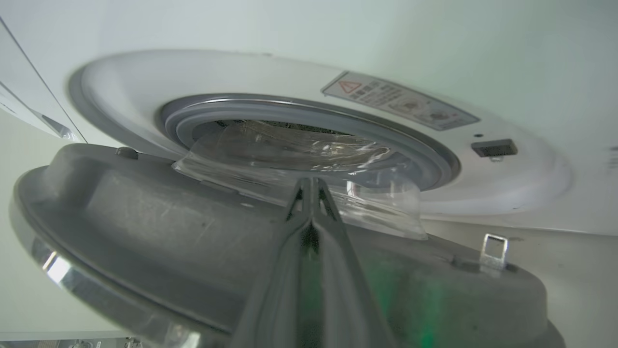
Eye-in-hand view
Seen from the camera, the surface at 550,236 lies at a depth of 0.450 meters.
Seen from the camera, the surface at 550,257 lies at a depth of 0.446 meters.
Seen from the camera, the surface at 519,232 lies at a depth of 0.483 meters.
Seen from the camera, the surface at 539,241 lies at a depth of 0.464 meters.
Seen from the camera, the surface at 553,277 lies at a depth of 0.435 meters.
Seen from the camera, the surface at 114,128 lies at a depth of 0.258 meters.
